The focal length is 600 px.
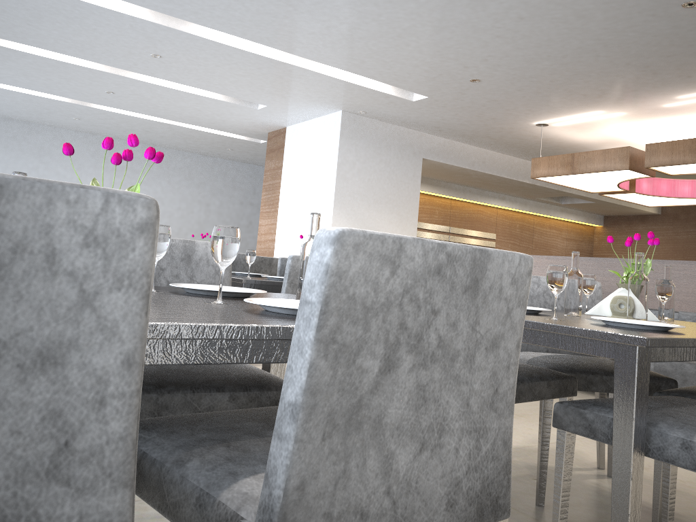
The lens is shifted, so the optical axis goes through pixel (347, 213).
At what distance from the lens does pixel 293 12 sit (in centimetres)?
428

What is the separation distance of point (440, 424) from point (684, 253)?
11.0 meters

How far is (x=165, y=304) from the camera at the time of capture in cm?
95

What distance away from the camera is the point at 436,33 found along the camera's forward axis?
14.5 feet

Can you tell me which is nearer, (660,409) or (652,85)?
(660,409)

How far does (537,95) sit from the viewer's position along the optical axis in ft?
18.5

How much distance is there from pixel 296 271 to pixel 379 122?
4.69m

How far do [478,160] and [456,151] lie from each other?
0.41 m

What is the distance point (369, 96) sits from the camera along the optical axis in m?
6.17

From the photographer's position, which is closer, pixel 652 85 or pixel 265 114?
pixel 652 85

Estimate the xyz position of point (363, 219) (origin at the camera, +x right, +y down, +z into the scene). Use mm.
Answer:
(176, 63, 6919)

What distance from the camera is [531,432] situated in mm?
2958

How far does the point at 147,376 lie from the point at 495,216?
9.28 m

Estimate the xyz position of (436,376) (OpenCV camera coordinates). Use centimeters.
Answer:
(11, 20, 75)

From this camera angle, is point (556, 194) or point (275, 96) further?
point (556, 194)

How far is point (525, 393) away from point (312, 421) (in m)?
1.25

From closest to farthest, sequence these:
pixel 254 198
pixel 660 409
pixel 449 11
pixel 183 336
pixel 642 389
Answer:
pixel 183 336
pixel 642 389
pixel 660 409
pixel 449 11
pixel 254 198

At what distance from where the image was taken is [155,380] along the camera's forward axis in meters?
1.24

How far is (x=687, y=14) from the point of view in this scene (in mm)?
3790

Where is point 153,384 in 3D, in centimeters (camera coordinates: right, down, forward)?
(-39, 35, 122)

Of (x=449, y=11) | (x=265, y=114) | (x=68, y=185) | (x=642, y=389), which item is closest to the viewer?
(x=68, y=185)

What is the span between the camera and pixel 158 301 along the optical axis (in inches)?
39.6

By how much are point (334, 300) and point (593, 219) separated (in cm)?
1166
